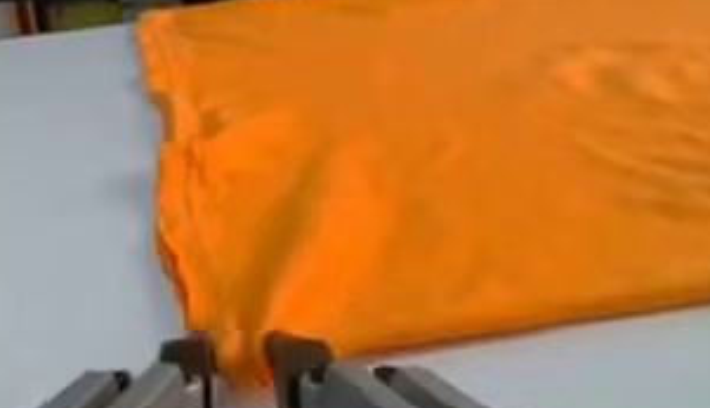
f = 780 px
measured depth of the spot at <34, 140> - 40cm.
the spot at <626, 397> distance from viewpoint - 24cm.
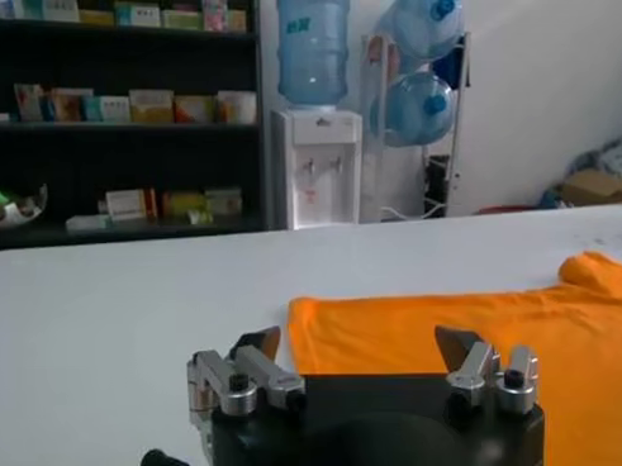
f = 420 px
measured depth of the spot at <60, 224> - 166cm.
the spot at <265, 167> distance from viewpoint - 174cm.
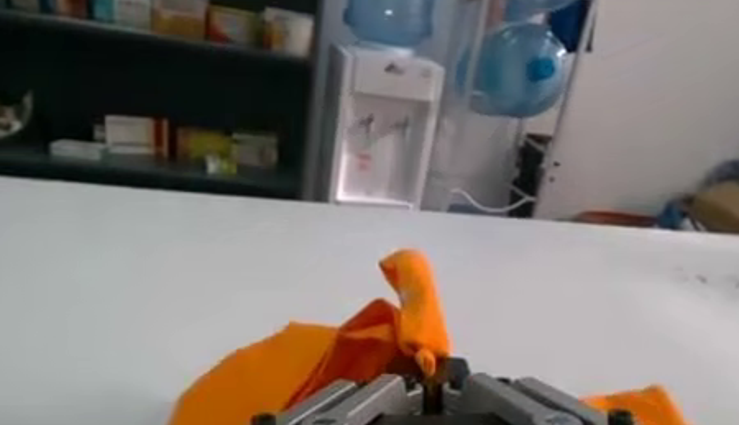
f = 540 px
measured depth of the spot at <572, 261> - 62cm.
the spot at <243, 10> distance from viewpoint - 170cm.
